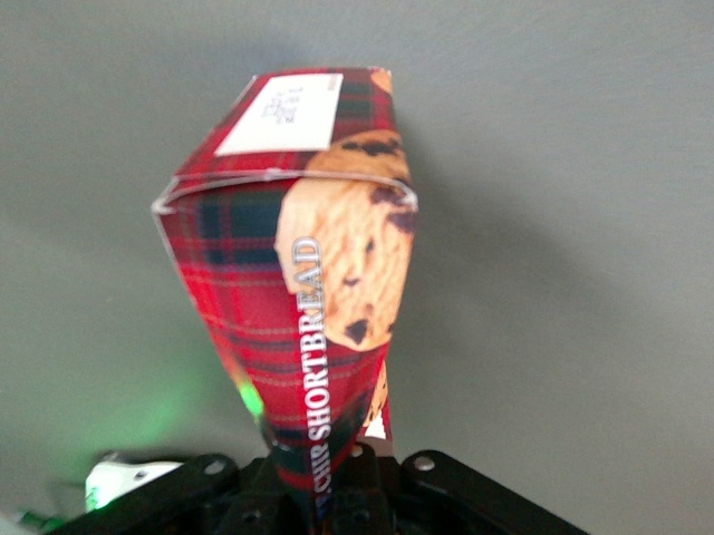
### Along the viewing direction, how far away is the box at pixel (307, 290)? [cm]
7.0 centimeters

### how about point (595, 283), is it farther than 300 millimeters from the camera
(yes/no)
no

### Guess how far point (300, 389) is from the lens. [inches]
3.1 inches

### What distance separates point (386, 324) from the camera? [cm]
8.1 centimeters

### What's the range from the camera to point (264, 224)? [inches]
2.6 inches

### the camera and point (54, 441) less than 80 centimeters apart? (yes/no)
yes

